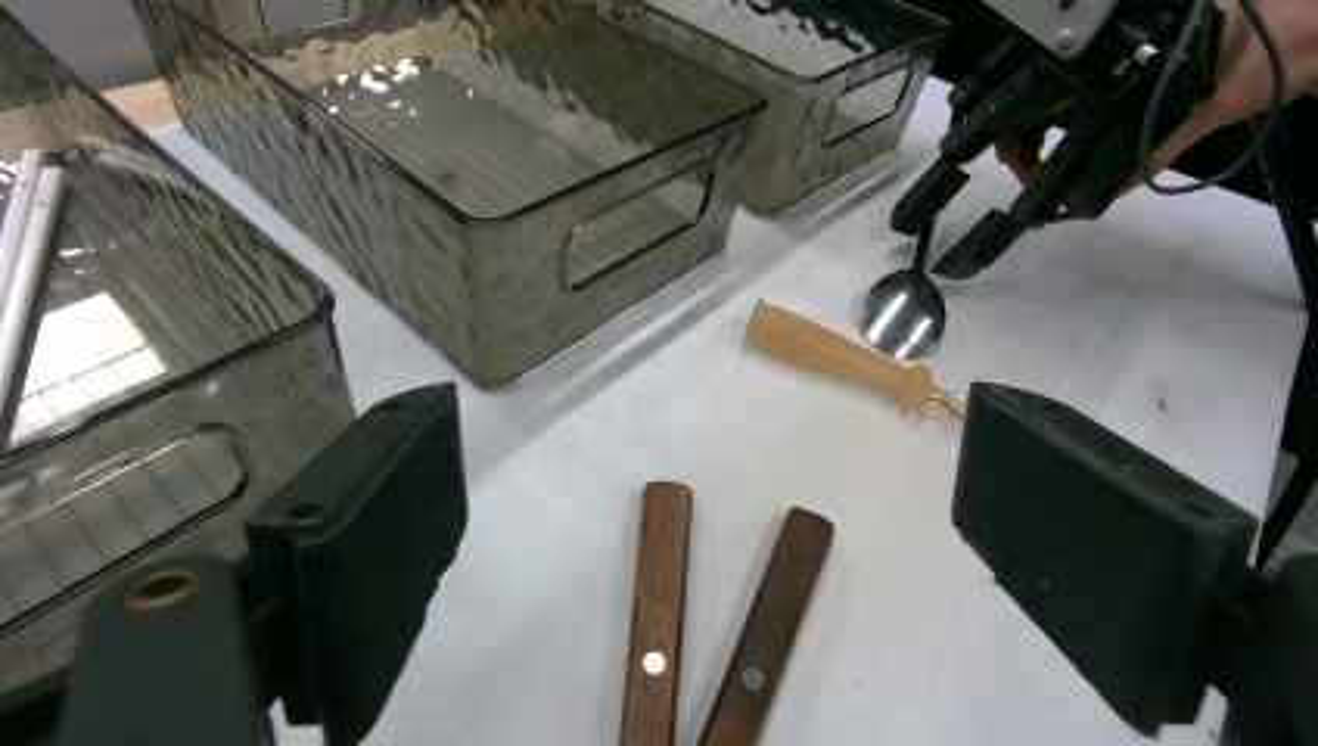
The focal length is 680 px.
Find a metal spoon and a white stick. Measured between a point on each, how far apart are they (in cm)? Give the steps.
Metal spoon: pixel (903, 318), depth ≈ 30.8 cm
White stick: pixel (29, 268), depth ≈ 25.2 cm
Difference across the image ≈ 34.9 cm
Depth difference = 30.8 − 25.2 = 5.6 cm
Total distance = √(difference across the image² + depth difference²) = √(34.9² + 5.6²) = 35.3 cm
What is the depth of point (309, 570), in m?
0.062
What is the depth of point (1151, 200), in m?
0.438
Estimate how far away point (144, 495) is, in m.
0.202
